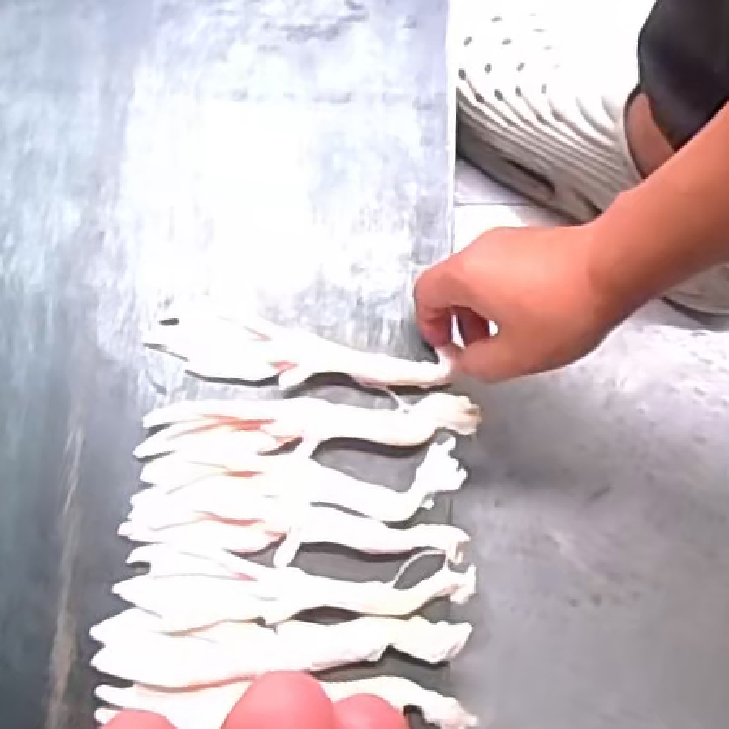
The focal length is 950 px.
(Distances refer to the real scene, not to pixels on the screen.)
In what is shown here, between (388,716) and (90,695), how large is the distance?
0.395 metres

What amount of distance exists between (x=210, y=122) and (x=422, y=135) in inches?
5.27

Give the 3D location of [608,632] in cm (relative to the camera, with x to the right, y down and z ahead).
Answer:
(14.9, 16.4, 57.7)

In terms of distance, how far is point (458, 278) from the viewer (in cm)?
49.1

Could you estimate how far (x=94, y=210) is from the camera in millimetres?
584

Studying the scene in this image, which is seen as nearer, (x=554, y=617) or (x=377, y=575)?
(x=377, y=575)

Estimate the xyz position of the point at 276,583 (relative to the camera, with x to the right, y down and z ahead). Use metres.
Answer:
(-0.047, 0.118, 0.508)

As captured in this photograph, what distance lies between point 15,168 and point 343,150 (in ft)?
0.668

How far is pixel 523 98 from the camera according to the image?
608 mm

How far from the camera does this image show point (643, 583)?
1.916 ft

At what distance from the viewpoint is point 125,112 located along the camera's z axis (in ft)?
1.951

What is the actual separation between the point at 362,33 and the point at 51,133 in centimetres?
20.9

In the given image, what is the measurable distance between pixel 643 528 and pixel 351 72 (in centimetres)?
34.3

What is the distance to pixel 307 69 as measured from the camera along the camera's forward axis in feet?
1.995

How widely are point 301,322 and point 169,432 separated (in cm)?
10.0

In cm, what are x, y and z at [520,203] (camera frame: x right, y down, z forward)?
(10.8, -11.1, 65.6)

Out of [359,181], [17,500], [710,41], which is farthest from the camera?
[359,181]

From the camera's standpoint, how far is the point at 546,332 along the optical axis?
466 mm

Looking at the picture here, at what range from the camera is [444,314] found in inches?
20.96

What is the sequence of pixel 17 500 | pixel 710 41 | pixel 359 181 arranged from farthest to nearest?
pixel 359 181 → pixel 17 500 → pixel 710 41

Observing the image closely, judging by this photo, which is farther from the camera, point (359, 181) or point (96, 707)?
point (359, 181)

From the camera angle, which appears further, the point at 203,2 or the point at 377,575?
the point at 203,2

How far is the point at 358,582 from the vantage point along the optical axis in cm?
51.7
